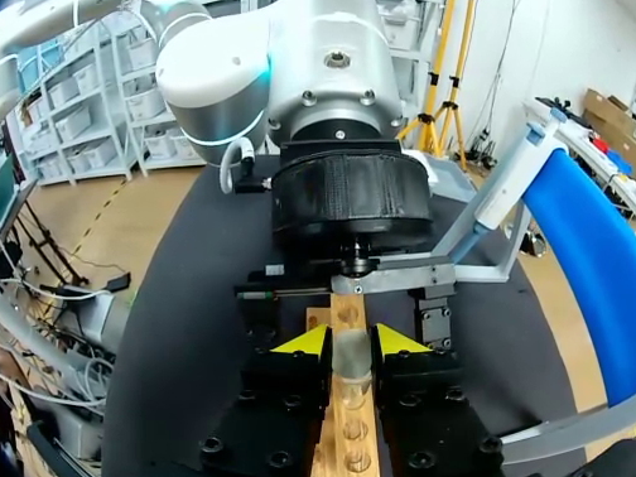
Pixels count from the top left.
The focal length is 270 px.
pixel column 509, row 124/pixel column 374, row 217 closer to camera = pixel column 374, row 217
camera-to-pixel column 492, row 284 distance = 37 cm
distance camera to pixel column 385, row 71 = 15 cm
range offset pixel column 158, row 231 behind pixel column 504, row 186 = 139 cm
